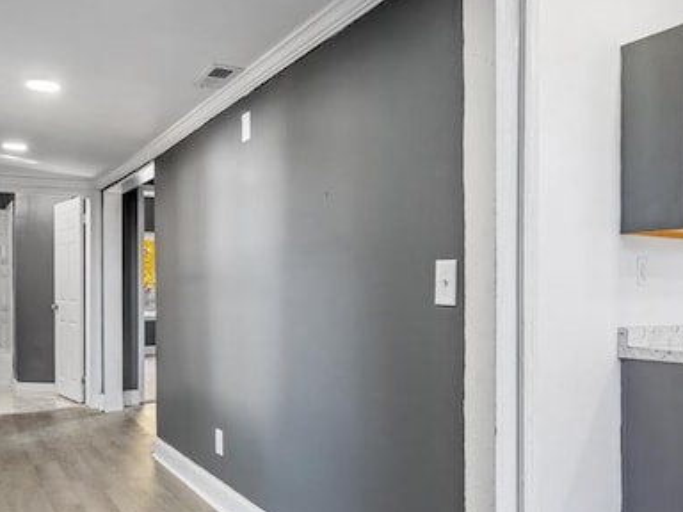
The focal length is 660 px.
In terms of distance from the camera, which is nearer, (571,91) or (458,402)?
(458,402)

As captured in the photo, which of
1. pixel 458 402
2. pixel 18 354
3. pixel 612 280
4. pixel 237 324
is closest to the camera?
pixel 458 402

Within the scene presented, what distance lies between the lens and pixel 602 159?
2.62 meters

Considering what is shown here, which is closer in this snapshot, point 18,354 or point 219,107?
point 219,107

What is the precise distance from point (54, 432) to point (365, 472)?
3.71 m

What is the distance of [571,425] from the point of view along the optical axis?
2.48 meters

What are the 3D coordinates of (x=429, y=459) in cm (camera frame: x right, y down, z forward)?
(26, 62, 197)

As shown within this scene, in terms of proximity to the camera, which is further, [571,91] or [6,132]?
[6,132]

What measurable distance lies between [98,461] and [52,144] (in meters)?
2.17

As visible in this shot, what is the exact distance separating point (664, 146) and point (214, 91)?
6.59ft

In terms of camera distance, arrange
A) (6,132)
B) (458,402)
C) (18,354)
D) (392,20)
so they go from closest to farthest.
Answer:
(458,402) → (392,20) → (6,132) → (18,354)

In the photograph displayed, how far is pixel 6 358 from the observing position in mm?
9602

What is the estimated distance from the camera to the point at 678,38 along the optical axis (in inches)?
99.9

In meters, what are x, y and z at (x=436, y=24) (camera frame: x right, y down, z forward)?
(0.28, -0.68, 2.01)

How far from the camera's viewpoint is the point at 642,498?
8.41 ft

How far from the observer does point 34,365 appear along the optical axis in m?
7.21

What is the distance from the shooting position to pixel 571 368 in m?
2.47

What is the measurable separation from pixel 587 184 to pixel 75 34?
204cm

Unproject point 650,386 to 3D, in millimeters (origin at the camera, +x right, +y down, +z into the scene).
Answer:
(1183, 506, 2571)

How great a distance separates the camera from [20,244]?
7516 mm

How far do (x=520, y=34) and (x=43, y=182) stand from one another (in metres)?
5.14

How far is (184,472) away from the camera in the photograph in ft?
12.5

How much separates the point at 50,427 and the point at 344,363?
3.86m
